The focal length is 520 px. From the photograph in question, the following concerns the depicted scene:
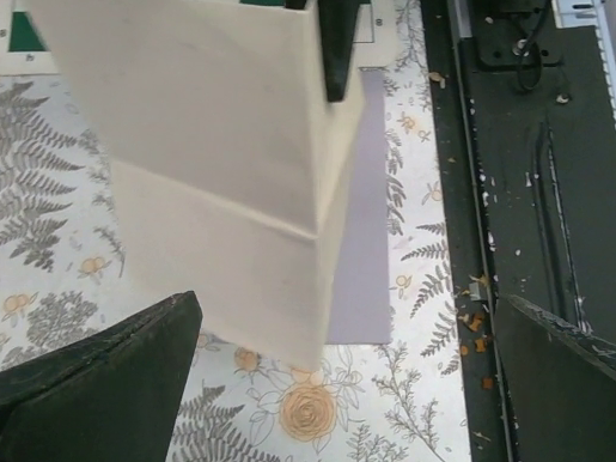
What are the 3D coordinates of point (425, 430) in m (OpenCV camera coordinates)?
(0.084, 0.142, 0.356)

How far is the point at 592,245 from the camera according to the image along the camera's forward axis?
0.379 meters

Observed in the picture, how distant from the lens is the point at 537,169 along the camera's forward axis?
396mm

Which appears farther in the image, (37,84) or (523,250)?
(37,84)

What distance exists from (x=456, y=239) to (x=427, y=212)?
3.5 centimetres

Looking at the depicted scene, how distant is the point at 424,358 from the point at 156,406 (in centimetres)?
28.0

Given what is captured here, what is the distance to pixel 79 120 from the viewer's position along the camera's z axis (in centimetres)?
42.2

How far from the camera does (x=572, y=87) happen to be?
410 mm

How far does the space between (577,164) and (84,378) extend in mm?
403

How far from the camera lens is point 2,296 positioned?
1.281 feet

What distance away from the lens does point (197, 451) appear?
0.359 meters

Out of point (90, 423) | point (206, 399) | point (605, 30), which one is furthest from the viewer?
point (605, 30)

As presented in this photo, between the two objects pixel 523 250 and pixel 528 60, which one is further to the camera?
pixel 528 60

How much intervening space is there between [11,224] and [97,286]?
0.083 m

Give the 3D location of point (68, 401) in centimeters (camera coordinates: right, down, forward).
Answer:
(-3.8, 2.8, 8.5)

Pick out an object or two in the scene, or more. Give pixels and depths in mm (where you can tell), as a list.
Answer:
- folded cream letter (211,153)
- envelope (364,249): 388 mm

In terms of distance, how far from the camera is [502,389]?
1.196 ft

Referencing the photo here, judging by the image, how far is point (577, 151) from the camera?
0.397m
